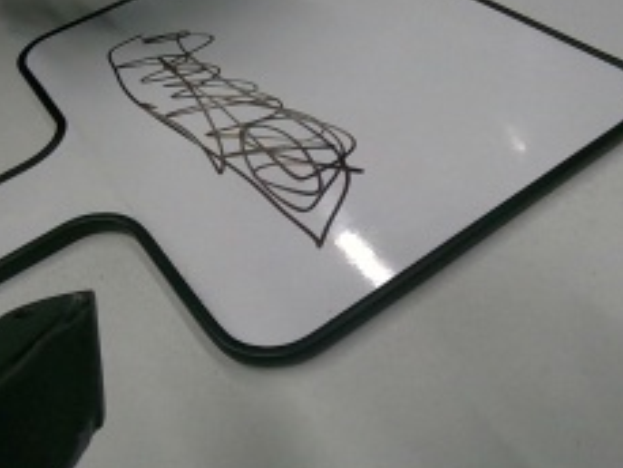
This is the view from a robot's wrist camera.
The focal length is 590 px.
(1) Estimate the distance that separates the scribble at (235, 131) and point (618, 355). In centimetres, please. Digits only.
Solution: 14
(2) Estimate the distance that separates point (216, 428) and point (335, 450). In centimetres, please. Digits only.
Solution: 3
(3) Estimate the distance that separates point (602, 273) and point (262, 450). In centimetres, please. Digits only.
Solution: 10
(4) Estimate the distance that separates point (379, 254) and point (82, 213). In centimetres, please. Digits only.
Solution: 10
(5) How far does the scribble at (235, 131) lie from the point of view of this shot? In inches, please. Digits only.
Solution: 8
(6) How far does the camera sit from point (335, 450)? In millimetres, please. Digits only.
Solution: 132
